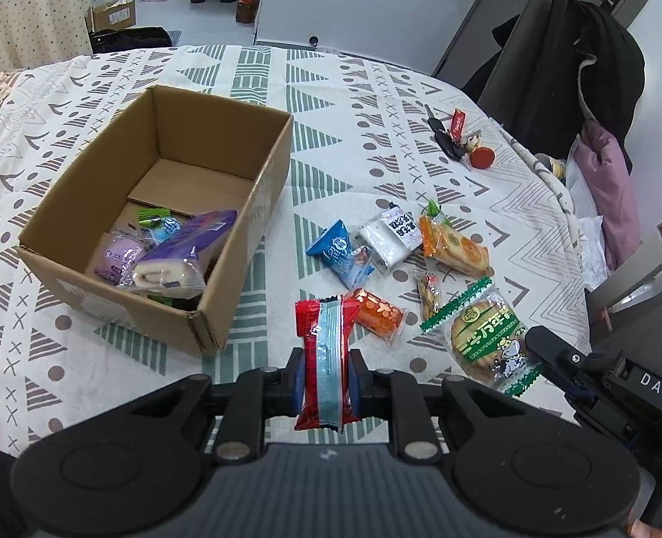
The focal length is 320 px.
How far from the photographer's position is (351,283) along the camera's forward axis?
0.942ft

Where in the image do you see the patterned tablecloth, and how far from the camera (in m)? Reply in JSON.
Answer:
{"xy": [352, 121], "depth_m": 0.415}

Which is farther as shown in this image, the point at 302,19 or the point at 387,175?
the point at 302,19

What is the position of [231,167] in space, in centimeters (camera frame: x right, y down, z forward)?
(-10.2, -10.6, 31.0)

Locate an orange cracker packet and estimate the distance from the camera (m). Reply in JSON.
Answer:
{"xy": [456, 246], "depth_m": 0.310}

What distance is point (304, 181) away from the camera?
1.126ft

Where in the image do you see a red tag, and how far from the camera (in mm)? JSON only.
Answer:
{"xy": [456, 134], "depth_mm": 459}

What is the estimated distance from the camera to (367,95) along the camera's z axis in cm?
45.7

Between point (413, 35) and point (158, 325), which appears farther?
point (413, 35)

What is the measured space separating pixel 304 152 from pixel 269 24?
130.7 cm

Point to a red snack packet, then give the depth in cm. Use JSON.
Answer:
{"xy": [326, 359], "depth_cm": 12.9}

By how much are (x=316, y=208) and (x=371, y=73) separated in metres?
0.347

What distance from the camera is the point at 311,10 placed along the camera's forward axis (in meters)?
1.105

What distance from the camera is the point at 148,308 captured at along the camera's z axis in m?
0.147

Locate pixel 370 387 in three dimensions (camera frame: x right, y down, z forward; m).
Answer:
(0.013, 0.038, 0.099)

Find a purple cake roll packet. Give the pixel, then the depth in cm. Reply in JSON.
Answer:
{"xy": [180, 259], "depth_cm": 17.7}

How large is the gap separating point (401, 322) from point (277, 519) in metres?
0.263

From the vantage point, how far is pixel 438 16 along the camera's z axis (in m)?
1.107

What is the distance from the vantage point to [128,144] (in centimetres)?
24.1

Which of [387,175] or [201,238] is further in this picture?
[387,175]

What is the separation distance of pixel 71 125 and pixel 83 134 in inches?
1.58

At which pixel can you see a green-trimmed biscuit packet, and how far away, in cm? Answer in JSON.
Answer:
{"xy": [486, 337], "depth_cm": 17.8}

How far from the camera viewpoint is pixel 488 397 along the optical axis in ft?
0.262
